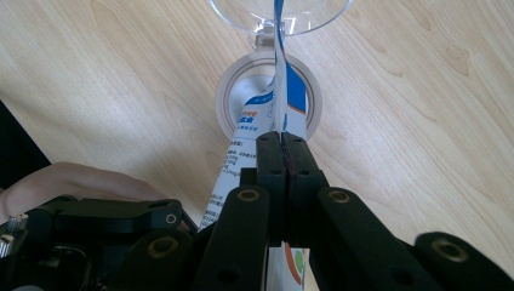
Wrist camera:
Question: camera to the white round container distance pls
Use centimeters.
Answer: The white round container sits about 19.8 cm away.

